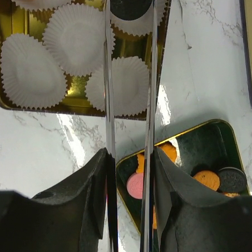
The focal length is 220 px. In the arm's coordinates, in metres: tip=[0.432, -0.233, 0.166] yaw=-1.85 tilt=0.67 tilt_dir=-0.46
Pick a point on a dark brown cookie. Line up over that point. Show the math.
Dark brown cookie: pixel (131, 8)
Spot straight below the gripper: (116, 115)
Offset right in the picture ≈ 0.012 m
Offset up in the picture ≈ 0.115 m
Picture right, in the arm's axes = (cos(yaw), sin(yaw)) = (cos(-1.85), sin(-1.85)) = (-0.276, -0.961)
Picture up, in the arm's axes = (-sin(yaw), cos(yaw)) = (0.961, -0.276)
Move = offset right × picture right + offset up × picture up = 0.012 × (-0.276, -0.961) + 0.115 × (0.961, -0.276) = (0.107, -0.043) m
Target = tip + move = (0.432, -0.233) + (0.107, -0.043) = (0.539, -0.276) m
Length of the move = √(0.107² + (-0.043)²) = 0.115 m
Lined up to begin with (within 0.02 m)? 0.115 ≥ 0.02, so no
